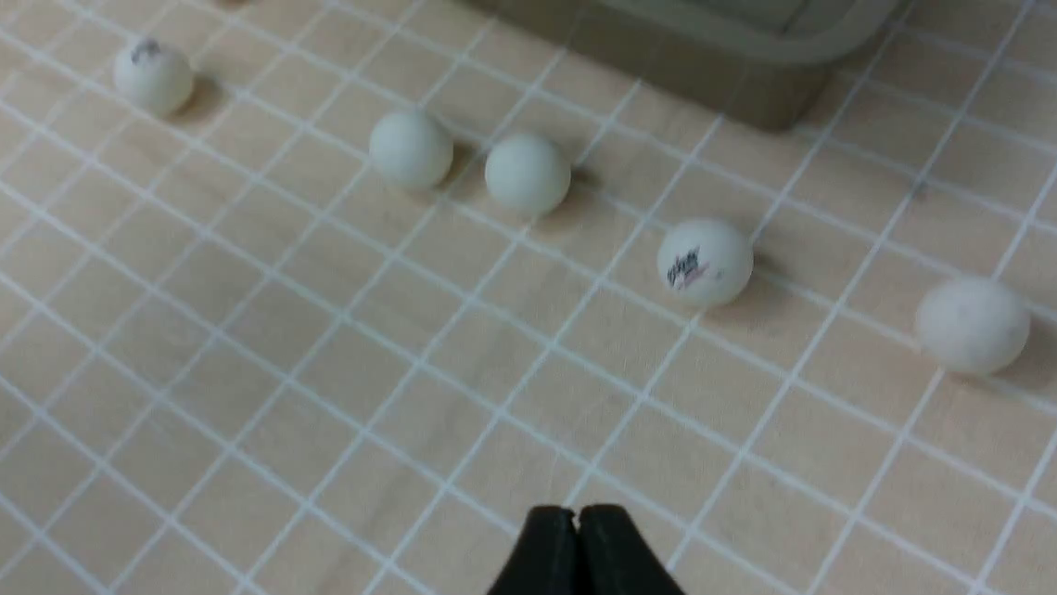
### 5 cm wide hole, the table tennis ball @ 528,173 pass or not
Yes.

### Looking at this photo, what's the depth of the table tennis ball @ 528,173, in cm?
37 cm.

